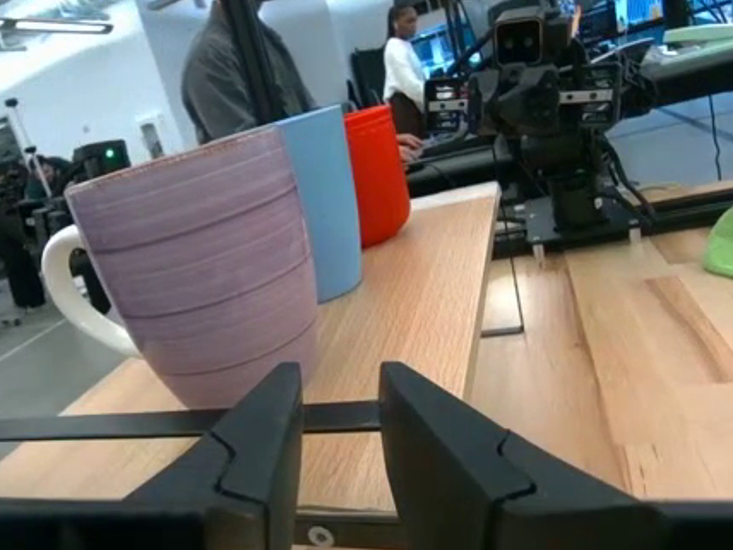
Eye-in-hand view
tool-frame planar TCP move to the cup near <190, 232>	left 1.8 inches, then up 0.3 inches
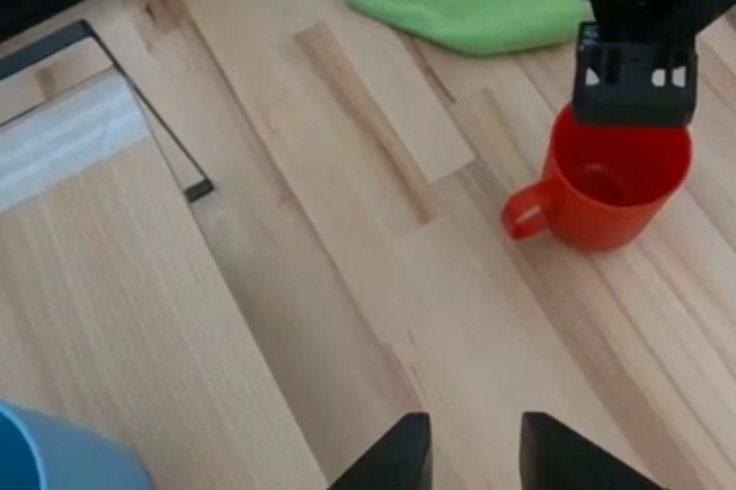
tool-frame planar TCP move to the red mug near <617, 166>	right 5.1 inches, then up 0.1 inches
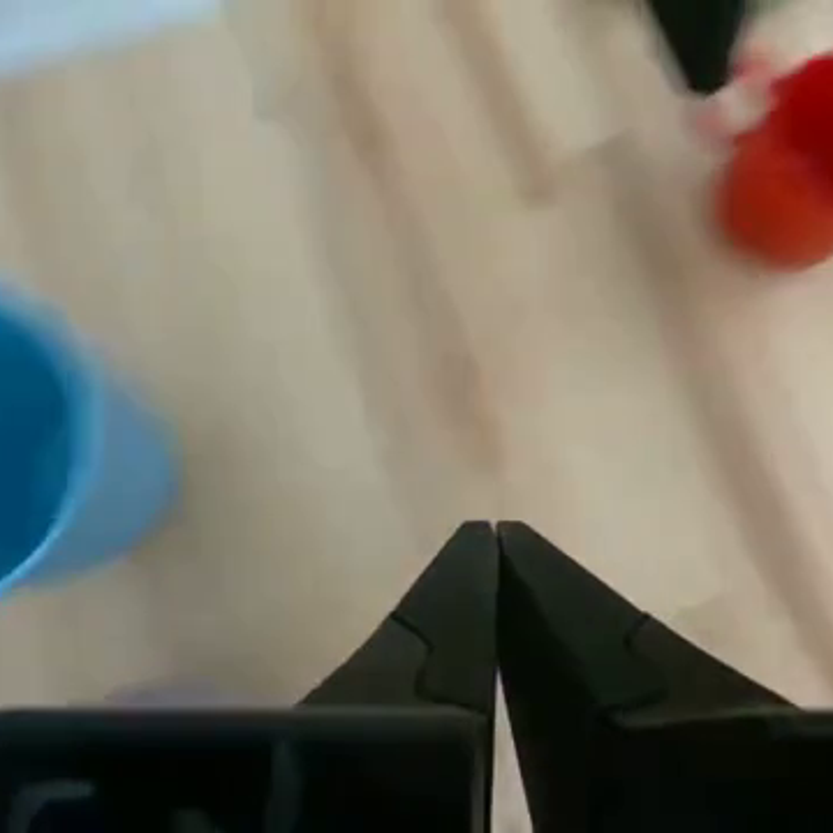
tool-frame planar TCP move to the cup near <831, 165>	right 8.3 inches, then up 1.7 inches
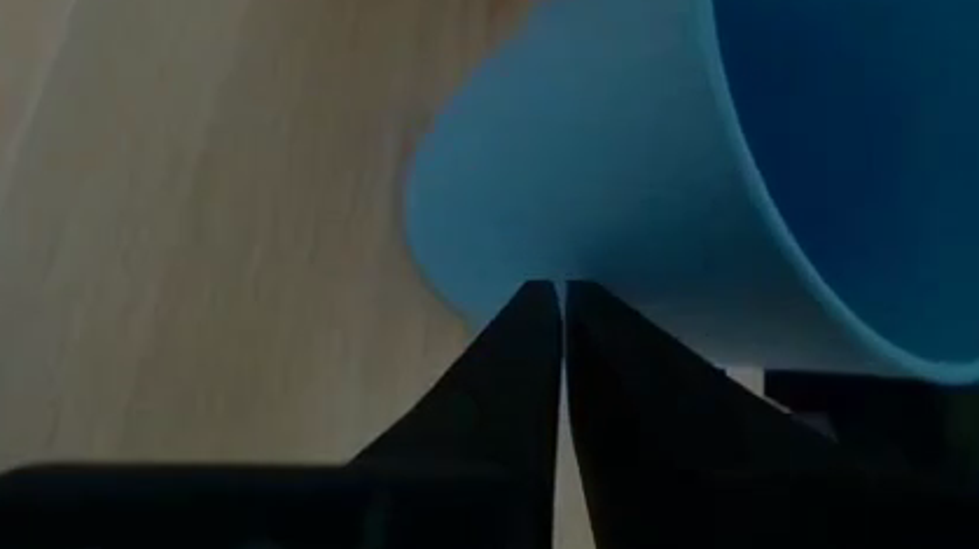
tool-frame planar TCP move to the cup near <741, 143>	right 0.7 inches, then up 1.2 inches
